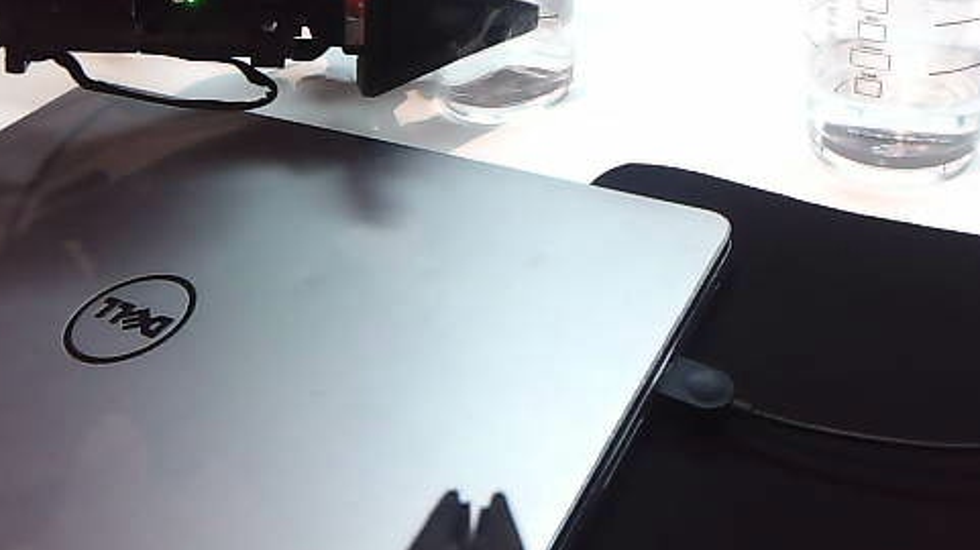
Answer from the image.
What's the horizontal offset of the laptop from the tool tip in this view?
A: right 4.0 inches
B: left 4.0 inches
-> B
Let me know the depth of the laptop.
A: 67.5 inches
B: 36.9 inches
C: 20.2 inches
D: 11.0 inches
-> D
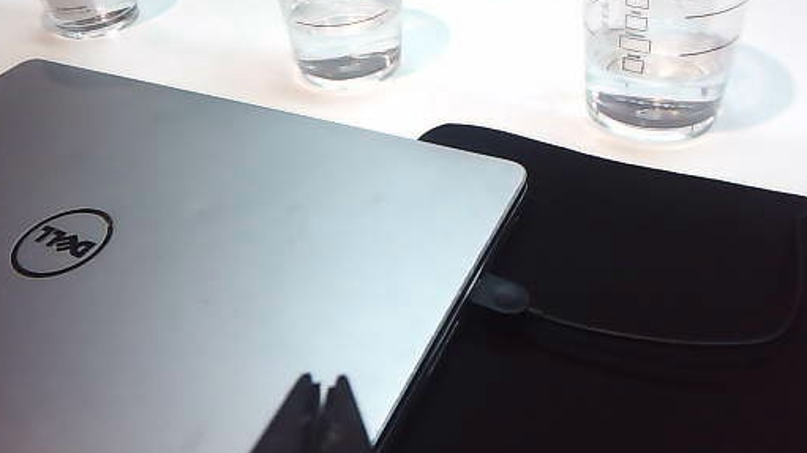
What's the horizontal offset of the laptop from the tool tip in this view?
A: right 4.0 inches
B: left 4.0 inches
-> B
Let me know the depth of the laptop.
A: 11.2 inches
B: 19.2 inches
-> A
